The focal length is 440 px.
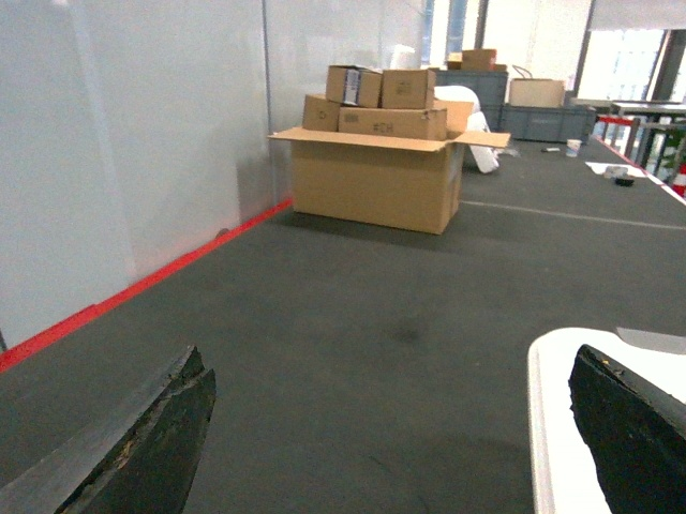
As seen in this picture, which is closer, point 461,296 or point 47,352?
point 47,352

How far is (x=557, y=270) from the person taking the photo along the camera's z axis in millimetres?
982

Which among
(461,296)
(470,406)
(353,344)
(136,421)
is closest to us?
(136,421)

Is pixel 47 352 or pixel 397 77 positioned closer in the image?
pixel 47 352

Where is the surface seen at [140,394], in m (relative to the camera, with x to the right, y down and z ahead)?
(-0.040, 0.024, 0.082)

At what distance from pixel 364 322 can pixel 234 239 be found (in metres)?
0.513

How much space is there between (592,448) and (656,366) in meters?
0.372

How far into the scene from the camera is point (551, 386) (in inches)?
14.64

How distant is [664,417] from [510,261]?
3.279ft

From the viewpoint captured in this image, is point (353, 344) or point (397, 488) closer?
point (397, 488)

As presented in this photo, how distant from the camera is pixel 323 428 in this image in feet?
1.765

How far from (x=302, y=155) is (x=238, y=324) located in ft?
2.066

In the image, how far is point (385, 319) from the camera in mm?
776

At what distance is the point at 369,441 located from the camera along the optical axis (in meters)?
0.521

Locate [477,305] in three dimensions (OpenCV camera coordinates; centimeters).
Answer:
(24.0, 7.4, 82.9)

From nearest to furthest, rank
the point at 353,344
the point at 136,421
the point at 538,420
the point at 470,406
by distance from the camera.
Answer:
the point at 136,421
the point at 538,420
the point at 470,406
the point at 353,344

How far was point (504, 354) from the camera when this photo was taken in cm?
68.7

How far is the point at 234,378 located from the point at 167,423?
577mm

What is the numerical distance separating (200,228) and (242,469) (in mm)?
712

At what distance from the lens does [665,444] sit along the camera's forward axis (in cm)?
7.4

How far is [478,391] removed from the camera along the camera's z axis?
23.88 inches

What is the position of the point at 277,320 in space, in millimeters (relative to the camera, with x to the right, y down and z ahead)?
(-133, 95, 768)

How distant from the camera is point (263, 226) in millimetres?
1211
